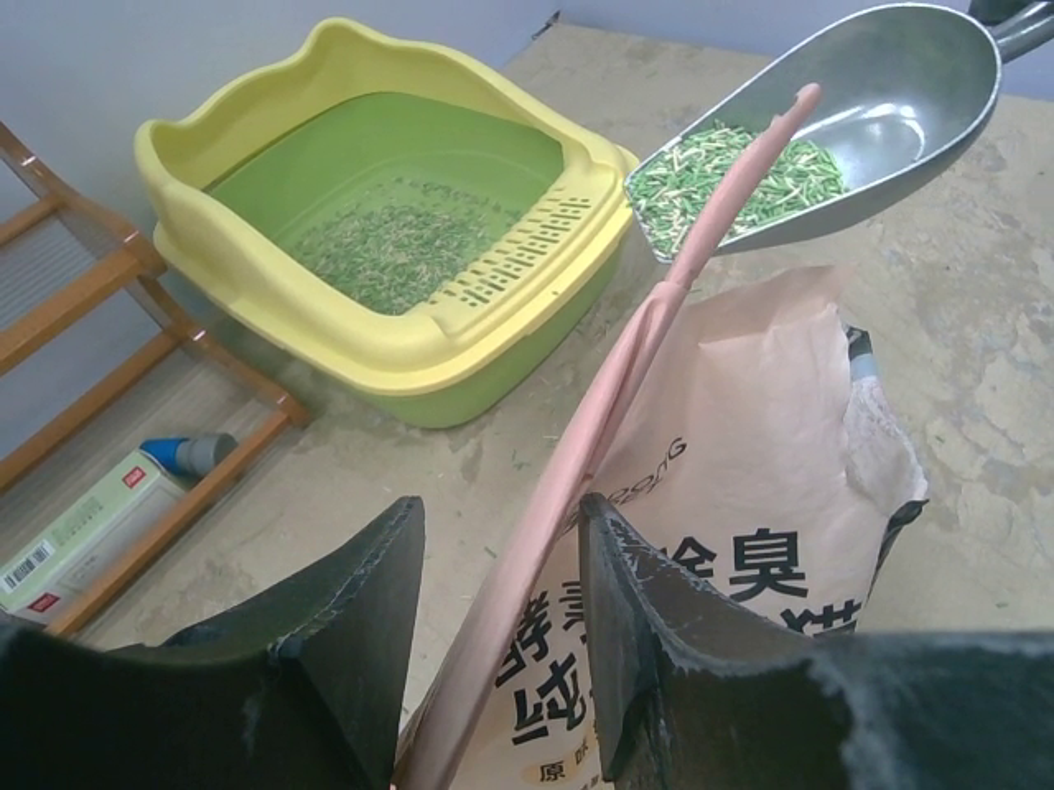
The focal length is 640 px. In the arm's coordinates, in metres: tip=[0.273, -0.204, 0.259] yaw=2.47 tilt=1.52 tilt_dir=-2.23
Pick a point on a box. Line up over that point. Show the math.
Box: pixel (71, 552)
Spot straight below the gripper: (601, 735)
Gap right in the image ~ -0.312 m
Gap up in the image ~ 0.101 m
Image right, in the arm's axes = (cos(yaw), sin(yaw)) = (cos(2.47), sin(2.47)) = (-0.783, 0.622)
Image up, in the arm's axes = (-sin(yaw), cos(yaw)) = (-0.622, -0.783)
Move = gap right * image right + gap up * image up = -0.312 * (-0.783, 0.622) + 0.101 * (-0.622, -0.783) = (0.181, -0.273) m
Goal = tip + move = (0.273, -0.204) + (0.181, -0.273) = (0.454, -0.477) m
Distance to move = sqrt(0.181**2 + (-0.273)**2) = 0.328 m
Lined up to begin with (within 0.02 m)? 0.328 >= 0.02, so no
